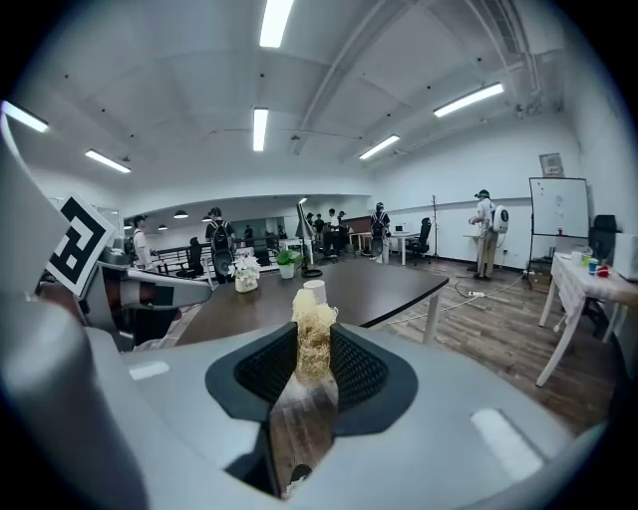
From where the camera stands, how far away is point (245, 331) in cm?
42.3

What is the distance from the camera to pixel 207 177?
3085 millimetres

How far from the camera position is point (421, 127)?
95.89 inches

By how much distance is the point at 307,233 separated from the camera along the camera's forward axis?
961 millimetres

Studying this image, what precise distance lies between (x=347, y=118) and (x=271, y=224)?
3.604 meters

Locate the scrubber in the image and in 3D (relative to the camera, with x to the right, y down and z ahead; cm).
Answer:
(314, 335), at (-0.2, 6.3, 10.3)

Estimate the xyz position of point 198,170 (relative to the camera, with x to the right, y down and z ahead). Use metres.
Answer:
(-2.967, -1.991, 2.942)

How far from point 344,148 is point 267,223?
3.230m

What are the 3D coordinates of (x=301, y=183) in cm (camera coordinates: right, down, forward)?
(-44.9, -187.7, 404.2)

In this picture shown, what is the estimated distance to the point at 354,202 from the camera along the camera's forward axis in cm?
538.0

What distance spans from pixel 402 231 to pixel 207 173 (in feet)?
17.476

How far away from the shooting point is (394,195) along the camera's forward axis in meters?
4.126

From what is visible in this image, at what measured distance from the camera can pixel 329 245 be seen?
4411 mm

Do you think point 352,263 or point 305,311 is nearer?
point 305,311

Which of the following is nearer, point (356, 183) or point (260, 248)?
point (260, 248)

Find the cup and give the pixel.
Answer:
[316,290]

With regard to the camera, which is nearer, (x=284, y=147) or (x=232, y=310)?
(x=232, y=310)

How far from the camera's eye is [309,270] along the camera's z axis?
1.080 meters

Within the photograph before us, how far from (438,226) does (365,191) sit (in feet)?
8.417
